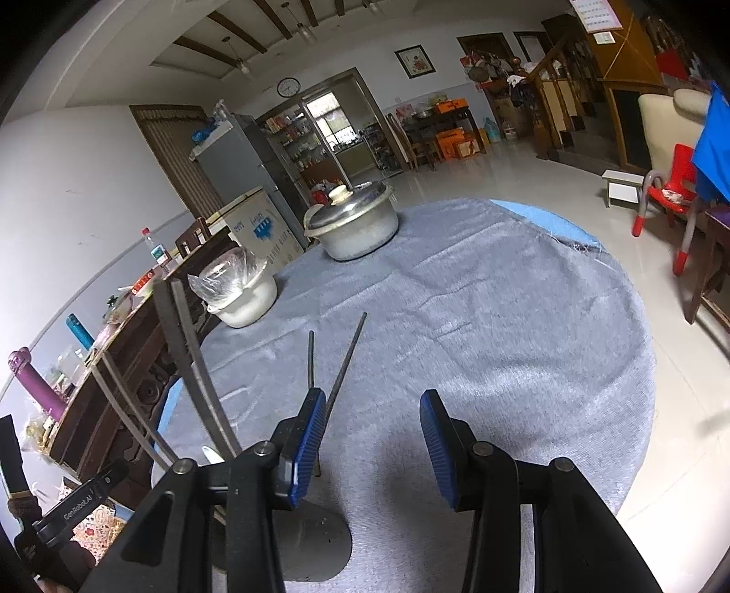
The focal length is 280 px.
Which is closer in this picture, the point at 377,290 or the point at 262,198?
the point at 377,290

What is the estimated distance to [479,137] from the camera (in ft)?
10.246

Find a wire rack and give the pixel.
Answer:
[192,365]

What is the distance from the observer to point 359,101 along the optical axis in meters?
3.519

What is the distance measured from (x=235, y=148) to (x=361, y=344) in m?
2.965

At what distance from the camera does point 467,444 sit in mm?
81

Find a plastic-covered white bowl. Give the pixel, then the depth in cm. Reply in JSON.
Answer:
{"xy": [247, 294], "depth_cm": 53.8}

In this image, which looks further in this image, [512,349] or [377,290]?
[377,290]

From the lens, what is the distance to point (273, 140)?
129.39 inches

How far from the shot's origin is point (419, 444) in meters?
0.224

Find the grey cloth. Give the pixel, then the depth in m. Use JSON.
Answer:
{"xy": [502, 342], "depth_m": 0.259}

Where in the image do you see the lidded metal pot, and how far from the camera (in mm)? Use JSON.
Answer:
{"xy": [351, 228], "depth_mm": 519}

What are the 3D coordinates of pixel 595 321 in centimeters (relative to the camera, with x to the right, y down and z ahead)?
(22.6, -0.1, 21.5)

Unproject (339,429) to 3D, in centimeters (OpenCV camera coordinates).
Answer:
(-3.1, 11.1, 27.3)

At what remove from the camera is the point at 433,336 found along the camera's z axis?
0.312 metres

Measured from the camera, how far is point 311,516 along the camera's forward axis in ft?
0.512

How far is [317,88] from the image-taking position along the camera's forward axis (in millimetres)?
3182

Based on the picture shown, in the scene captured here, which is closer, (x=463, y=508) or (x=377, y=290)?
(x=463, y=508)

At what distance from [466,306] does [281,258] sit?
2130mm

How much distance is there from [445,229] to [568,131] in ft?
9.688

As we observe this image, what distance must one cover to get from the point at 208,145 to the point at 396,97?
2.909 meters
